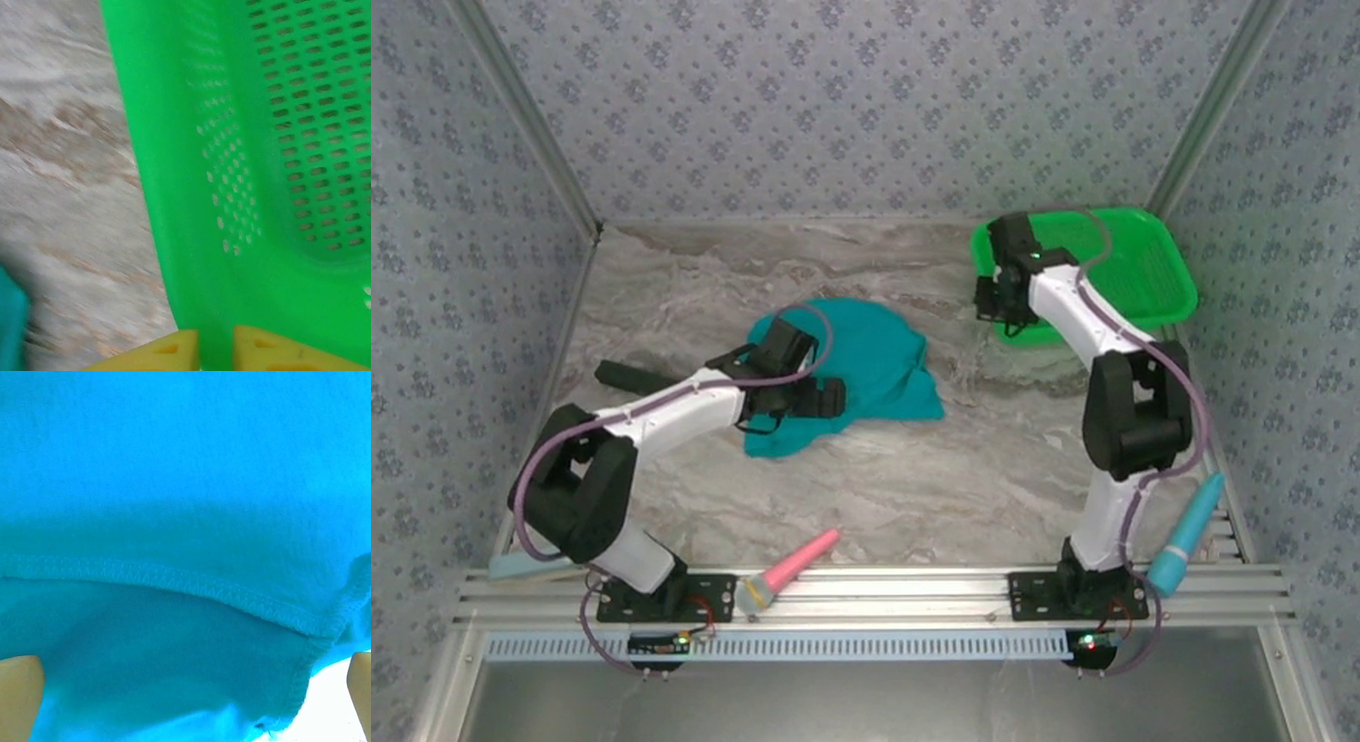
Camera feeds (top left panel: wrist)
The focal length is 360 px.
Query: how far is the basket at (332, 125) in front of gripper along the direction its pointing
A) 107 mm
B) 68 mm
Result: A
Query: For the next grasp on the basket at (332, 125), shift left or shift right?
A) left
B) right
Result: B
